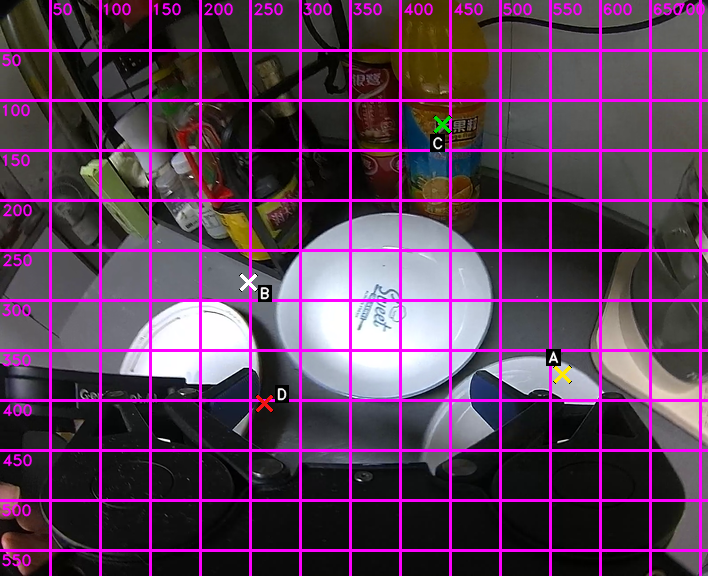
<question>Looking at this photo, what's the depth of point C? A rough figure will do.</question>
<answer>24cm</answer>
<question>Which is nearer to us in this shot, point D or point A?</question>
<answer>point A</answer>
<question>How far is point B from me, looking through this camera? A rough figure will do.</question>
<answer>38cm</answer>
